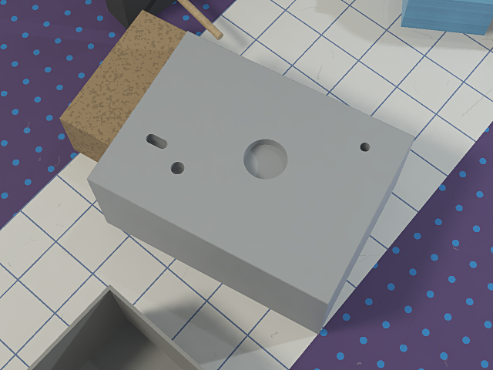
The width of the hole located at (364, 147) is 0.6 cm.
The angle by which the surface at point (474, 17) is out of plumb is 0°.
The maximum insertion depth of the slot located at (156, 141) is 0.9 cm.
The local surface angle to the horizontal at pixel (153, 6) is 90°.
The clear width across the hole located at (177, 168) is 0.9 cm.
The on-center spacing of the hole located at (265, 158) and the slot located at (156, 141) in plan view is 7.0 cm.
